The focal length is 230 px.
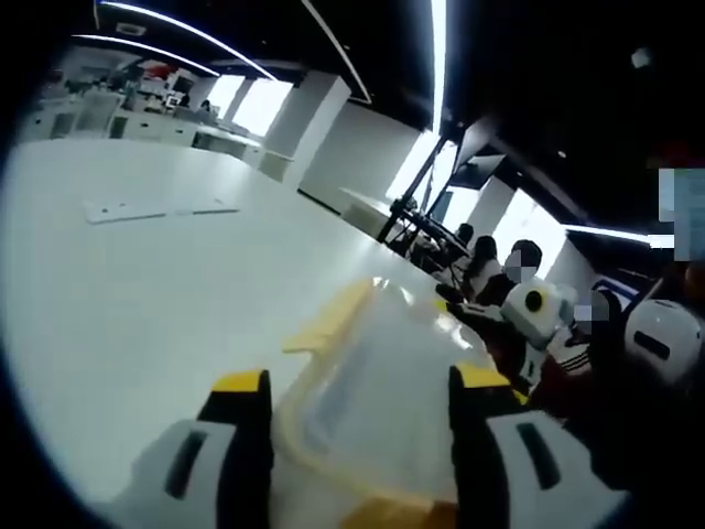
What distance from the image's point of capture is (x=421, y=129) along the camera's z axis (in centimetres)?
429.5

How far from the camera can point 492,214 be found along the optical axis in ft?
14.41

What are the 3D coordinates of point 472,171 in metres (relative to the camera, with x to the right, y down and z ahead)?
(0.886, -0.710, 1.514)

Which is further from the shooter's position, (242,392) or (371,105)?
(371,105)

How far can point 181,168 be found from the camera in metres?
0.44

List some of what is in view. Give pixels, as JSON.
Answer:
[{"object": "yellow latch", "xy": [331, 320]}, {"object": "translucent storage box", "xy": [380, 342]}, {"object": "white table", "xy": [132, 320]}]

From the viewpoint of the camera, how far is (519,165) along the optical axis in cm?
336.4

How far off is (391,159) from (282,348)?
5071mm

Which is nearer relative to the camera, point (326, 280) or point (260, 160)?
point (326, 280)

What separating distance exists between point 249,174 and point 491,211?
504.4cm

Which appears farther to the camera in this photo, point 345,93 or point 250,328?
point 345,93

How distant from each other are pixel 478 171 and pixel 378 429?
5.761ft

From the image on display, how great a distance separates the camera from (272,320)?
211 mm

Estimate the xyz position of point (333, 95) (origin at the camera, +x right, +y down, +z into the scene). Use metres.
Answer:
(-0.444, -3.269, 3.608)

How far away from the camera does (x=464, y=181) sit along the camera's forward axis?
152.8 centimetres

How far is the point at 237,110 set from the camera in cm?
442.9

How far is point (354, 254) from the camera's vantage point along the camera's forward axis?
1.746 feet

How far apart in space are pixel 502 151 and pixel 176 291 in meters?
4.81
